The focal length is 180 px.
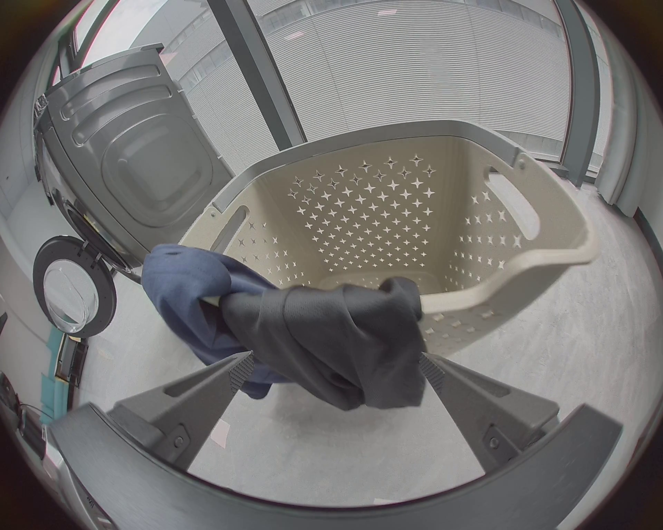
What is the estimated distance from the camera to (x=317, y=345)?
112mm

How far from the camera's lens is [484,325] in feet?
0.40

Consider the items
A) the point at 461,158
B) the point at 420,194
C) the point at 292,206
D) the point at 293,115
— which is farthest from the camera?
the point at 293,115

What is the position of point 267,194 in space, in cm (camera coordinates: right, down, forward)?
(-11.8, -12.9, 30.6)

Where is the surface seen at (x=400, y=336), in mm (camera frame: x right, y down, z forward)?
(39, 42, 95)

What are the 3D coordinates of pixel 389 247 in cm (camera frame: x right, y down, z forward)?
(13.1, -3.8, 39.5)

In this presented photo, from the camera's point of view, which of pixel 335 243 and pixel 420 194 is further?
pixel 335 243

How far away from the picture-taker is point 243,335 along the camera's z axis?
129 millimetres

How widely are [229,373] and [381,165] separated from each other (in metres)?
0.30

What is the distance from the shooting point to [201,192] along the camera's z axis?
0.41 metres

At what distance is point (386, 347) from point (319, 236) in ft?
1.06

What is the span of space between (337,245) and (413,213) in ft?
0.60

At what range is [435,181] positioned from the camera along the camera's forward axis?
0.809 ft

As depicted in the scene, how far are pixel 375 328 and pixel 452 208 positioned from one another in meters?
0.27

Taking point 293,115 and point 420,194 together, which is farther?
point 293,115

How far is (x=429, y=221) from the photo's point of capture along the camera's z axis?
0.31m

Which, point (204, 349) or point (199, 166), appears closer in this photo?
point (204, 349)

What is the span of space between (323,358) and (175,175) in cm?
52.7

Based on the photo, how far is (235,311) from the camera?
0.400 feet

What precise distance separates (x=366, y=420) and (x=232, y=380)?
339mm

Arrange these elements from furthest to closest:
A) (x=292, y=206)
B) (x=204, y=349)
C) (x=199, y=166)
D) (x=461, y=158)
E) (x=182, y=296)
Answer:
(x=199, y=166) → (x=292, y=206) → (x=461, y=158) → (x=204, y=349) → (x=182, y=296)

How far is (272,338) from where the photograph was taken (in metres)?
0.12

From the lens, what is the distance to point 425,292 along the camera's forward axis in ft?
1.30
